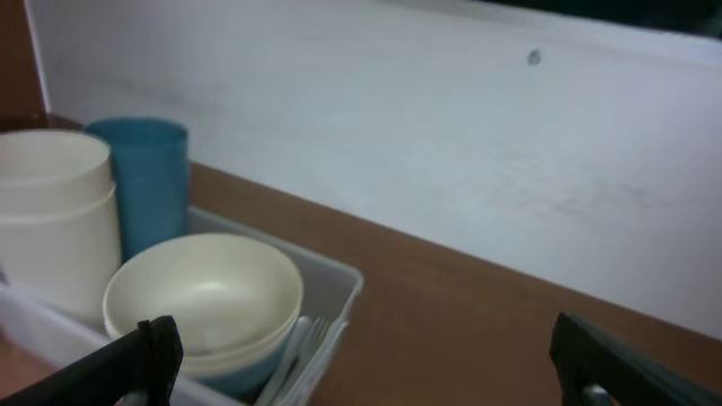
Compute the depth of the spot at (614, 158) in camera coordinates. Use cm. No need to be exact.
54
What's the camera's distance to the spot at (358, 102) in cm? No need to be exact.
64
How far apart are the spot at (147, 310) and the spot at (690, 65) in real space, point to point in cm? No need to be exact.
71
